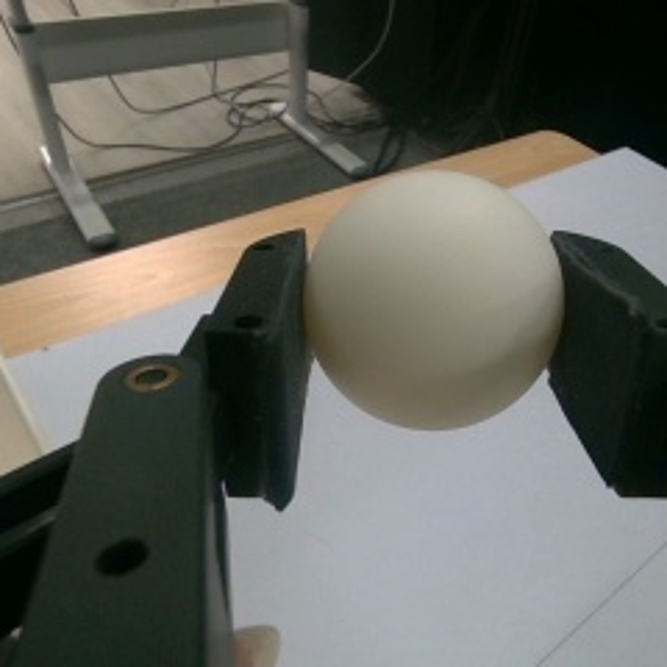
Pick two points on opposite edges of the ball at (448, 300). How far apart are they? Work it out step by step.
True span ~ 4.3 cm
Opposite edges: (307, 300), (562, 300)
Span in the image = 562 - 307 = 255 px
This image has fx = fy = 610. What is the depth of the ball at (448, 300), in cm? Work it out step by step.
Distance from the camera = focal length * true span / span in the image = 610 * 4.3 / 255 = 10.3 cm
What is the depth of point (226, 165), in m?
1.921
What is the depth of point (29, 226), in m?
1.579
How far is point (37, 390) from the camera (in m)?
0.338
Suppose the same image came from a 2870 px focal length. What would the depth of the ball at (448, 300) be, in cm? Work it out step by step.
Distance from the camera = focal length * true span / span in the image = 2870 * 4.3 / 255 = 48.4 cm
